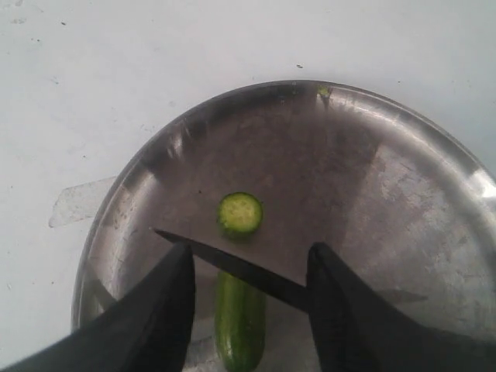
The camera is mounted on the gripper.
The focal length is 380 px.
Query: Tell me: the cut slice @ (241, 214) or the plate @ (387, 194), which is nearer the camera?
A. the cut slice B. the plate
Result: A.
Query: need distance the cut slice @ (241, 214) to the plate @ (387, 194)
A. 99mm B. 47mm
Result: A.
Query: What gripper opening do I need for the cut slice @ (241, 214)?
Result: 25mm
